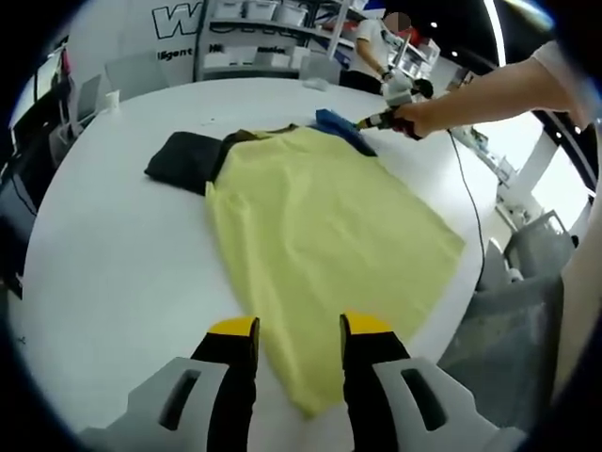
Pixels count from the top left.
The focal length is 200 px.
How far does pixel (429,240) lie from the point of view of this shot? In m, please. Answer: 0.270
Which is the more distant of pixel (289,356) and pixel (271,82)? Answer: pixel (271,82)
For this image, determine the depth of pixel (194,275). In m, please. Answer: 0.166
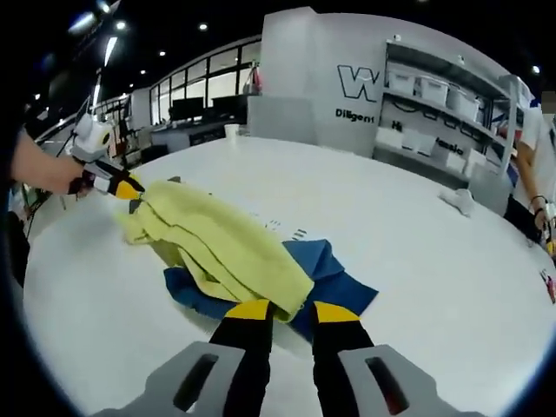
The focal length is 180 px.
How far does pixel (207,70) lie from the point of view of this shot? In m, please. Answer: 2.936
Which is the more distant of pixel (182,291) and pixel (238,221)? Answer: pixel (238,221)
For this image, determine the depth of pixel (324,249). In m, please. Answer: 0.185
